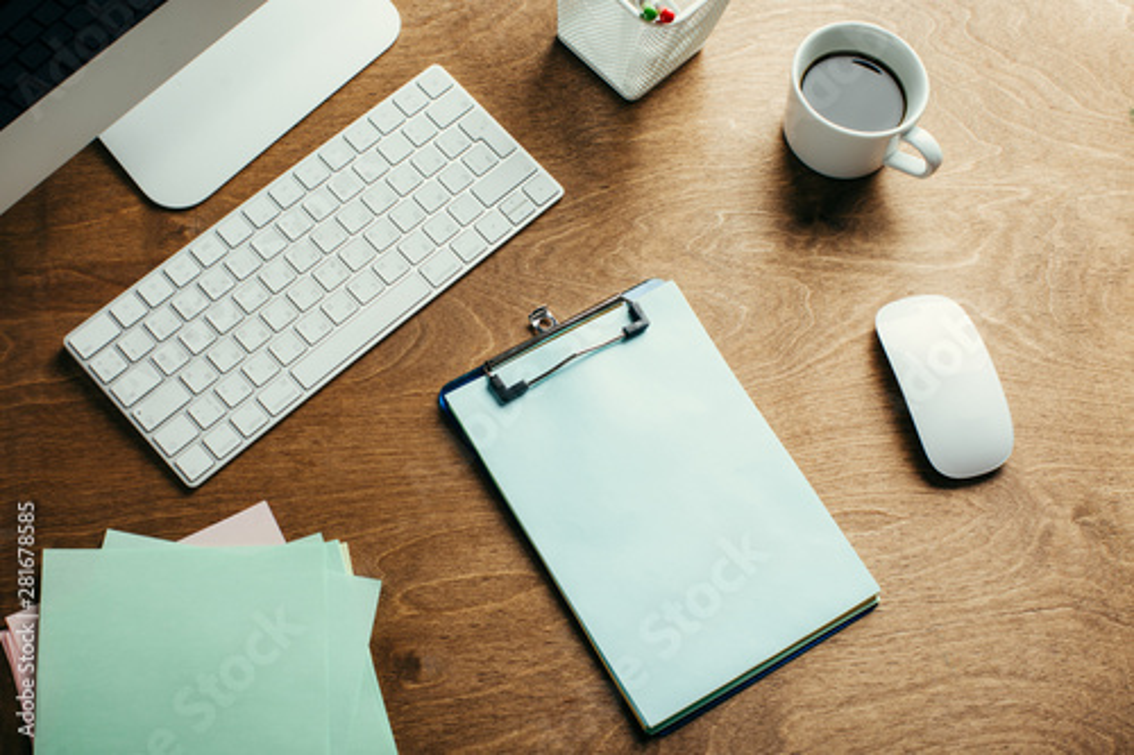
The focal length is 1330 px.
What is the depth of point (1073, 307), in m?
0.806
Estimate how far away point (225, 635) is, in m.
0.720
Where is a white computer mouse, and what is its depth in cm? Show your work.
Location: (946, 384)
Opposite edges: (908, 298), (987, 472)
Span in pixels = √((987 - 908)² + (472 - 298)²) = 191 px
Actual span ≈ 11.0 cm
Depth = focal length × actual span / span in pixels = 1330 × 11.0 / 191 = 76.6 cm
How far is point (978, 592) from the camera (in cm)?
75.9
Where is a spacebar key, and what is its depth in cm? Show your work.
Location: (359, 332)
Opposite edges: (298, 379), (425, 282)
Span in pixels = √((425 - 298)² + (379 - 282)²) = 160 px
Actual span ≈ 9.3 cm
Depth = focal length × actual span / span in pixels = 1330 × 9.3 / 160 = 77.3 cm
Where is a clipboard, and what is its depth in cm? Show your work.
Location: (658, 502)
Opposite edges: (531, 316), (776, 665)
Span in pixels = √((776 - 531)² + (665 - 316)²) = 426 px
Actual span ≈ 24.1 cm
Depth = focal length × actual span / span in pixels = 1330 × 24.1 / 426 = 75.2 cm
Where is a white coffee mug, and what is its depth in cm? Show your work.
Location: (849, 141)
Opposite edges: (828, 26), (881, 166)
Span in pixels = √((881 - 828)² + (166 - 26)²) = 150 px
Actual span ≈ 8.9 cm
Depth = focal length × actual span / span in pixels = 1330 × 8.9 / 150 = 78.9 cm
